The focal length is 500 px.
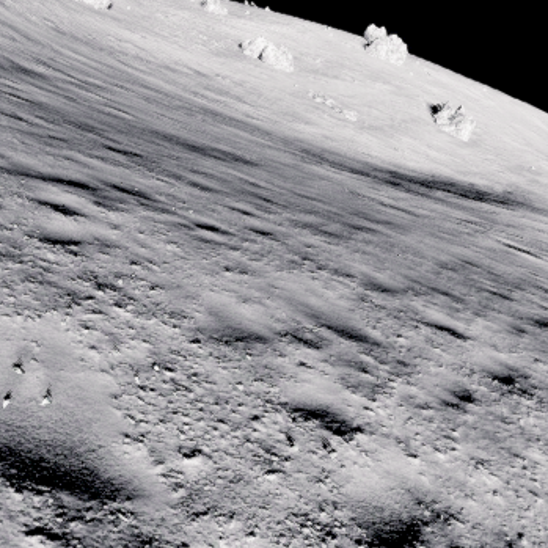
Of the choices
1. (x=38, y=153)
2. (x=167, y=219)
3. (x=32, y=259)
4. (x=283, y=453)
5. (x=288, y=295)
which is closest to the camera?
(x=283, y=453)

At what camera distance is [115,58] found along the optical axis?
38.2 m

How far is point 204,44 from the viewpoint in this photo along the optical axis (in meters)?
58.7

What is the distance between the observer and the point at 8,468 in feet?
8.42

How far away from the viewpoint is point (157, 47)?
163 feet

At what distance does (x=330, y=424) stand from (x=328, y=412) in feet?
0.54

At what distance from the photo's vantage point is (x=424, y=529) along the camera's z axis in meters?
3.75

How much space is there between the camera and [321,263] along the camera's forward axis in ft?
27.5

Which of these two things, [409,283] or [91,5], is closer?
[409,283]

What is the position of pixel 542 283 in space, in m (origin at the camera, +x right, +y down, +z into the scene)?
(7.03, 0.21, 14.76)

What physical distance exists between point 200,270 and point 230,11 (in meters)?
83.0

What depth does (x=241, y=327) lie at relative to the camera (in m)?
5.16

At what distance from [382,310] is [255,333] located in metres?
2.89

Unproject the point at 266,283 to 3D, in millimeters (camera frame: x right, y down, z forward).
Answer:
(-146, 110, 6544)

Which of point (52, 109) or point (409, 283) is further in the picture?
point (52, 109)

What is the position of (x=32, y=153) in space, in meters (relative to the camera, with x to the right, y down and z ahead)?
(-4.02, -2.01, 7.77)

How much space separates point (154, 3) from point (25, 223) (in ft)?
251

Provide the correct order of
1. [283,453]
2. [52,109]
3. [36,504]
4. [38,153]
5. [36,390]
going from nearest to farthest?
[36,504] < [36,390] < [283,453] < [38,153] < [52,109]

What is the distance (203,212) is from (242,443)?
5.40 metres

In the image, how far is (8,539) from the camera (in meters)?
2.26

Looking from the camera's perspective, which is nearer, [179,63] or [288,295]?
[288,295]

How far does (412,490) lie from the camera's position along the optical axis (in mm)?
4068

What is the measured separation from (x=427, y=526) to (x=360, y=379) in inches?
66.1
